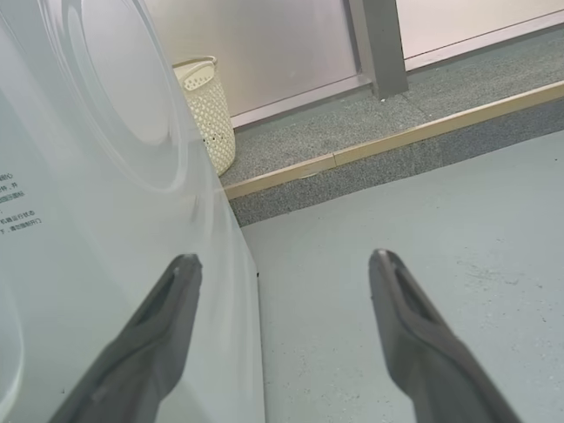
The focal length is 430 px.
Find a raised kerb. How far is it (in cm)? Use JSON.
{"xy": [513, 102], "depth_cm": 96.4}
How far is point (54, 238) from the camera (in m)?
0.290
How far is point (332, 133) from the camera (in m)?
1.095
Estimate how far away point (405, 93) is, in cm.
116.3
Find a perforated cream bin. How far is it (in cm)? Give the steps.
Location: (208, 110)
Opposite edges: (192, 59), (234, 160)
Apparent size = √((234 - 192)² + (160 - 59)²) = 109 px
True size ≈ 26.6 cm
Depth = focal length × true size / apparent size = 430 × 26.6 / 109 = 104.9 cm
